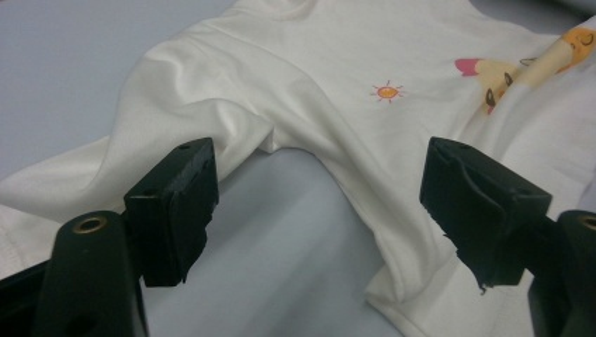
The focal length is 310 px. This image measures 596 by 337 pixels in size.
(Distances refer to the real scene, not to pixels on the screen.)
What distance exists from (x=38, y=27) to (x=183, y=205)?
0.279 metres

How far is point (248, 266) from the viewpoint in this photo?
0.478ft

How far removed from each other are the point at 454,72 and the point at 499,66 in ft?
0.134

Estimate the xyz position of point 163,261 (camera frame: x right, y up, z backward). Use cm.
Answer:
(-3.2, -2.2, -7.3)

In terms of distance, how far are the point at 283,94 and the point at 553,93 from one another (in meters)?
0.205

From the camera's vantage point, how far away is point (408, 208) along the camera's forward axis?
0.137 meters

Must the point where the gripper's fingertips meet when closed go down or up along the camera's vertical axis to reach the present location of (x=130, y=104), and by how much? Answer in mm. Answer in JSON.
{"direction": "up", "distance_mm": 24}

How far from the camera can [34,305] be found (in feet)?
0.200

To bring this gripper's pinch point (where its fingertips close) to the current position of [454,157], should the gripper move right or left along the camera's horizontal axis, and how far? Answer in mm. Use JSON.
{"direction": "right", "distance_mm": 41}

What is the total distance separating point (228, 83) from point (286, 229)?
95mm

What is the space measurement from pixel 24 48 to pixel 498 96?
1.174 feet

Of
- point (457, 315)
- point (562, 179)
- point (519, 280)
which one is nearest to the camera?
point (519, 280)

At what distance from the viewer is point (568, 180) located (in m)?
0.182

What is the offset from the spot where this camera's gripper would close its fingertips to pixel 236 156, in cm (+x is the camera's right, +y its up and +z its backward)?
(-3.1, 0.0, -2.2)

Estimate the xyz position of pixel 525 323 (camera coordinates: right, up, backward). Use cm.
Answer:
(10.2, -7.0, -13.7)

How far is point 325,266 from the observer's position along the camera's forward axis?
147 mm

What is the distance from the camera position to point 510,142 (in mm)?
197

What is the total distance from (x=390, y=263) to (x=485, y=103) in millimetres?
153

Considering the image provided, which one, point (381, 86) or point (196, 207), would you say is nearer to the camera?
point (196, 207)

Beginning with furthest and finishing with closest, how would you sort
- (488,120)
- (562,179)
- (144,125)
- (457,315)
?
(488,120)
(562,179)
(457,315)
(144,125)

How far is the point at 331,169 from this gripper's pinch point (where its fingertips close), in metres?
0.070

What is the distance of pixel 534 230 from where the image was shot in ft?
0.235

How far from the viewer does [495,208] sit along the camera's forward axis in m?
0.074

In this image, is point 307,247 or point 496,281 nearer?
point 496,281

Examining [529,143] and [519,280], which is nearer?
[519,280]

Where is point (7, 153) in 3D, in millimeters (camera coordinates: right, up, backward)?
(-169, 9, -176)

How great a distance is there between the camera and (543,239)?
0.069 m
